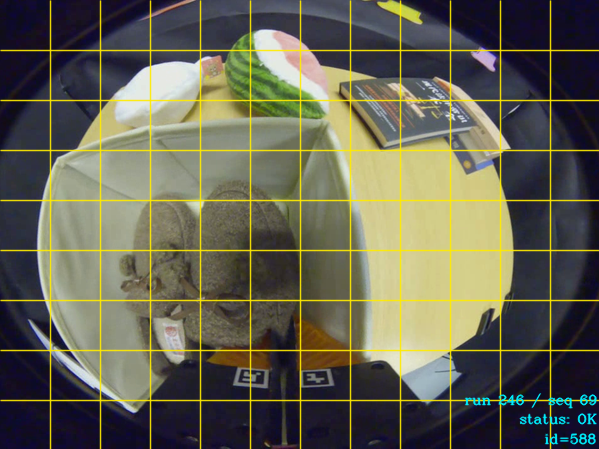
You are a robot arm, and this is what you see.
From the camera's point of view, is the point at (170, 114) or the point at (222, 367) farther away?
The point at (170, 114)

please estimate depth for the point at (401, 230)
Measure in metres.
0.277 m

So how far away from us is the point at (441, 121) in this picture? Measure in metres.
0.257 m

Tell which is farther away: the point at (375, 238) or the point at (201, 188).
The point at (375, 238)

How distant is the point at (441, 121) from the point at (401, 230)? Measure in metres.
0.264 m

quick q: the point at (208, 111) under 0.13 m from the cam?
No

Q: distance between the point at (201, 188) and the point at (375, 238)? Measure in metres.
0.229 m

